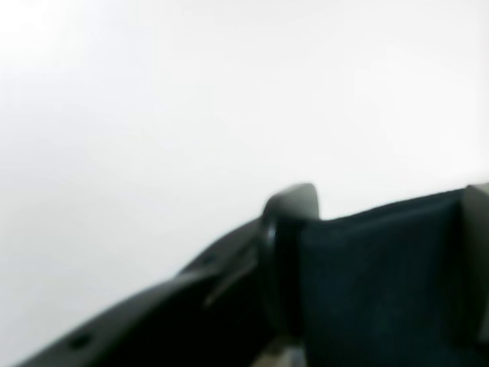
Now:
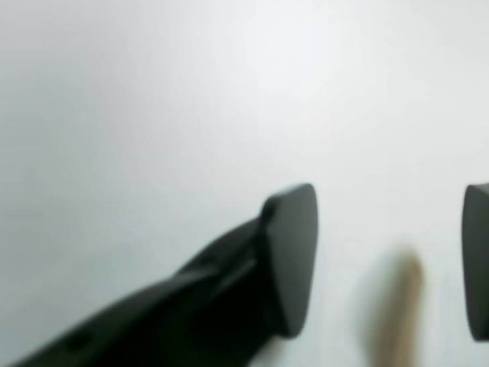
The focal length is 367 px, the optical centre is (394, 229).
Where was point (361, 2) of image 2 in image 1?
out of view
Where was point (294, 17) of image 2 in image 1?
out of view
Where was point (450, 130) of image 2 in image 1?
out of view
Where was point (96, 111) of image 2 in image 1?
out of view
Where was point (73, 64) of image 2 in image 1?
out of view
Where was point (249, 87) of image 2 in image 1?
out of view
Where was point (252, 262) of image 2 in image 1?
on the gripper
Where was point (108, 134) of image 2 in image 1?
out of view
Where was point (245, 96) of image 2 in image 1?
out of view
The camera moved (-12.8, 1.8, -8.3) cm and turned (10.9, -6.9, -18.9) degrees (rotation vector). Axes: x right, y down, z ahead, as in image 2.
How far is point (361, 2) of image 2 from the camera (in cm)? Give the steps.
Same point in image 1: out of view, so can't triangulate
Depth by eye: about 13.8 cm
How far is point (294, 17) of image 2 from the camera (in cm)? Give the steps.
Same point in image 1: out of view, so can't triangulate
Depth by eye: about 13.0 cm
